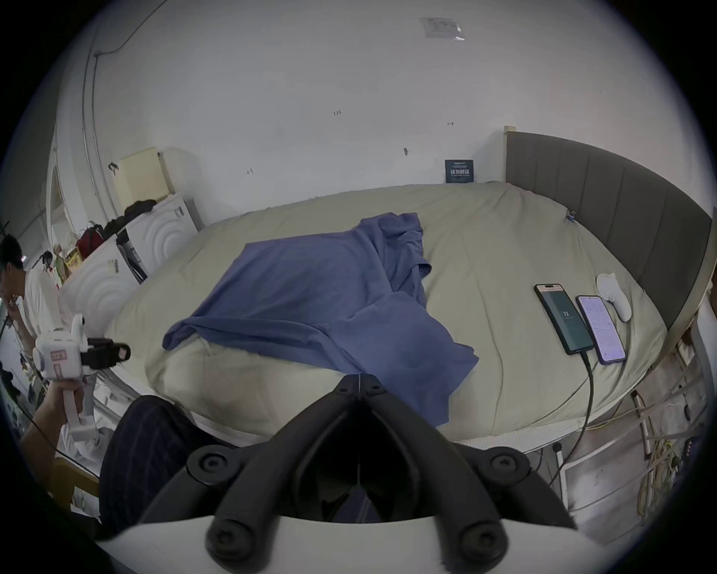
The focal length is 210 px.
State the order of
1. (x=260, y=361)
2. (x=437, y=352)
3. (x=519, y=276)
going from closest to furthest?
1. (x=437, y=352)
2. (x=260, y=361)
3. (x=519, y=276)

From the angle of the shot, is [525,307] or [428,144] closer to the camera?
[525,307]

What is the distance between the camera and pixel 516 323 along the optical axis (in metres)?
0.290

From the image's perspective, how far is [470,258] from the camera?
1.442 feet

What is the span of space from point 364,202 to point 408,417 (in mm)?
913

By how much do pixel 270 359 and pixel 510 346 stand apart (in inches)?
15.22

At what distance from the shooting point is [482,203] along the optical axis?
668 millimetres

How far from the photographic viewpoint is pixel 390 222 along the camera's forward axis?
54.7cm

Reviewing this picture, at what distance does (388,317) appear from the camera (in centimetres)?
32.8

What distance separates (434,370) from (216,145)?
67.56 inches

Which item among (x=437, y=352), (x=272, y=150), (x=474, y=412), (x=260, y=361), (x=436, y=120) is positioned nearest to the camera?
(x=474, y=412)

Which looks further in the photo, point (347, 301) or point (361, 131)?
point (361, 131)

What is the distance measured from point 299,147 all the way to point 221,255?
79.9 cm

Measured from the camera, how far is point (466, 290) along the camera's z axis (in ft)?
1.210

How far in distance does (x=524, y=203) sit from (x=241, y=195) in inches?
64.72

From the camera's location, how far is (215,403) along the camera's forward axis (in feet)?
0.864

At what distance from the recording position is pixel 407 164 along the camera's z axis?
106.8cm

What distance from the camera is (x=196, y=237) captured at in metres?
1.094

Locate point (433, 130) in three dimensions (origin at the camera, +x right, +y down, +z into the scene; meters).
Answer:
(0.414, -0.871, 0.920)

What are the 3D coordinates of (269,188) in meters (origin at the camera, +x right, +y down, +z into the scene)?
(-0.595, -0.653, 1.232)

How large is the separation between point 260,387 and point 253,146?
1400 millimetres

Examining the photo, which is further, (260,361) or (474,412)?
(260,361)

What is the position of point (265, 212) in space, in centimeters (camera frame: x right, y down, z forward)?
(-54.5, -43.9, 112.0)
